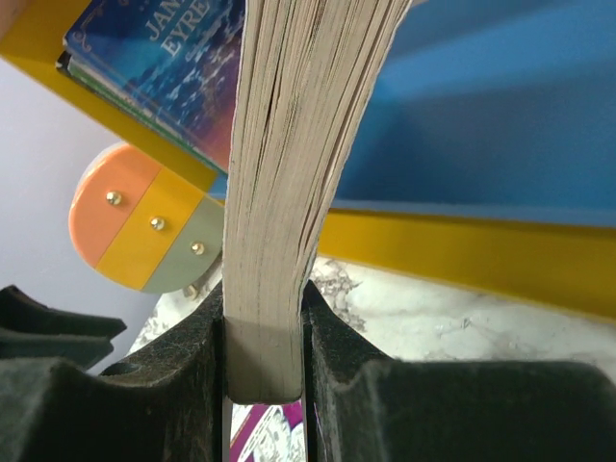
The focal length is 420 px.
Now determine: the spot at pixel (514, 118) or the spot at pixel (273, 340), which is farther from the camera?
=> spot at pixel (514, 118)
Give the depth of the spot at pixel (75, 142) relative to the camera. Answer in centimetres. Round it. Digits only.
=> 77
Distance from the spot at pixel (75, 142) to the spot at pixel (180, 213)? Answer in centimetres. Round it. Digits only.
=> 30
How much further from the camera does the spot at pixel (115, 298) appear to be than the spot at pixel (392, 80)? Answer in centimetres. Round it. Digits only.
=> 51
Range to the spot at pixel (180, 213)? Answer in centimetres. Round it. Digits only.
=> 65
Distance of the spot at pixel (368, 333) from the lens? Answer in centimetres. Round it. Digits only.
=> 41
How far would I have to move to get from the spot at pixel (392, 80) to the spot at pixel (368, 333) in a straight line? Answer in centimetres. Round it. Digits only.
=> 23
